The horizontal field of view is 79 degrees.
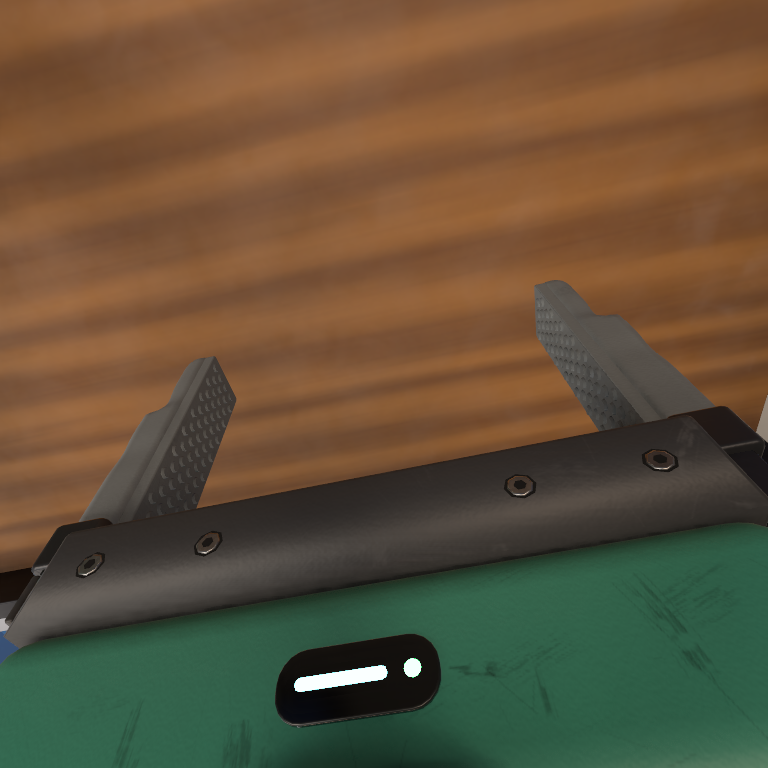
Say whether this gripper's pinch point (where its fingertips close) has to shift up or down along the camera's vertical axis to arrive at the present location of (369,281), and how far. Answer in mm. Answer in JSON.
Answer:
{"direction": "up", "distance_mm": 59}

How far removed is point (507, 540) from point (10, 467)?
49.6cm

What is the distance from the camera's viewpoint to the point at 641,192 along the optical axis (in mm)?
303

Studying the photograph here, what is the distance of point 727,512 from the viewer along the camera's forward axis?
0.197 ft

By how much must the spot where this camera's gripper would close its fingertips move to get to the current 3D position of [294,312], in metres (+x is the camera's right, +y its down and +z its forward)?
(-0.063, -0.039, 0.176)

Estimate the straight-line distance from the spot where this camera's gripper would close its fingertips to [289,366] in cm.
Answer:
21.4

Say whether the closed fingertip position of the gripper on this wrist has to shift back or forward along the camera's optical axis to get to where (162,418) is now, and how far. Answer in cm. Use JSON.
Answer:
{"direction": "back", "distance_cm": 3.0}

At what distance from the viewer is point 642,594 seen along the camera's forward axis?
54 mm

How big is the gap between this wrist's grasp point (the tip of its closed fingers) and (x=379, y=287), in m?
0.177

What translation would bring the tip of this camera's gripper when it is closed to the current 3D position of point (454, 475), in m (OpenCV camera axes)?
(0.014, 0.029, -0.089)

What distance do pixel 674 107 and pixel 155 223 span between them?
327mm

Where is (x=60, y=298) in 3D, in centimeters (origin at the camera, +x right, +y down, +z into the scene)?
(-22.7, -6.0, 32.7)

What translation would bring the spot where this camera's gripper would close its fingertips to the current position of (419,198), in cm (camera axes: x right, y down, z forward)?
(2.6, -10.6, 13.5)

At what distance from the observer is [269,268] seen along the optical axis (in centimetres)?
32.1

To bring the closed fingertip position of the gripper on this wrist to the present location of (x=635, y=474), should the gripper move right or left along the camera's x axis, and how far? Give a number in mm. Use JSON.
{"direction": "right", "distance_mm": 40}

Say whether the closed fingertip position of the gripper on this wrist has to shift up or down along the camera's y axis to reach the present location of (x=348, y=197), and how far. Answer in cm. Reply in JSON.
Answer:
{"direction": "up", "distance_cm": 10.5}

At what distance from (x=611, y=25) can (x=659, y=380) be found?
25.4cm

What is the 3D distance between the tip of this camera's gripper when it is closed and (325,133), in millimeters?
178

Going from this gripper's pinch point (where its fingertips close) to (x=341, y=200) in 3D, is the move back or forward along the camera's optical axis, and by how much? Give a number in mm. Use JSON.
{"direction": "forward", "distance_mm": 134}

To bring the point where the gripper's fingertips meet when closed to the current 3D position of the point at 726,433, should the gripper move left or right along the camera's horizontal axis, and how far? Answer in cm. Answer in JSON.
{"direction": "right", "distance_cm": 6.5}
